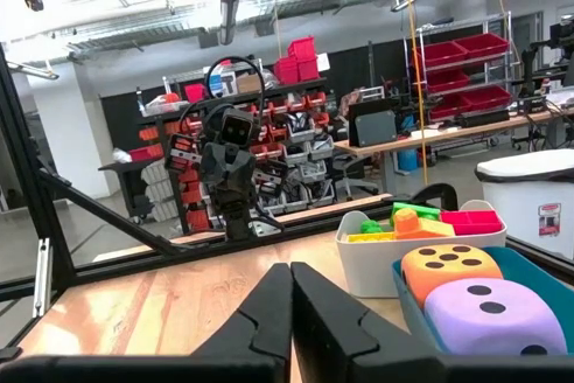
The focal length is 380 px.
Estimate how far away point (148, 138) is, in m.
2.765
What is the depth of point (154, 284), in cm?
68.1
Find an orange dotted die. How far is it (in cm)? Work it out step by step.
Position in the image: (436, 264)
Opposite edges: (407, 282), (487, 253)
Apparent size = sqrt((487 - 407)^2 + (282 - 253)^2) = 85 px
True size ≈ 8.3 cm
Distance from the camera = focal length * true size / apparent size = 380 * 8.3 / 85 = 37.1 cm
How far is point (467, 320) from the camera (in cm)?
27.8
